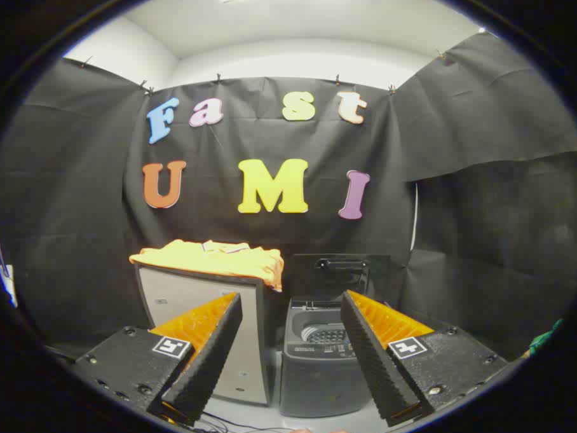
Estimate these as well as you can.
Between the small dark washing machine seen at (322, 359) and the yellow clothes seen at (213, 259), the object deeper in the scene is the yellow clothes.
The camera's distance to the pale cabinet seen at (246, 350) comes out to 42.9 centimetres.
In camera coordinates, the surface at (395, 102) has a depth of 93.9 centimetres.
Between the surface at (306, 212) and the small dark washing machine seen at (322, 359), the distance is 79.8 centimetres.
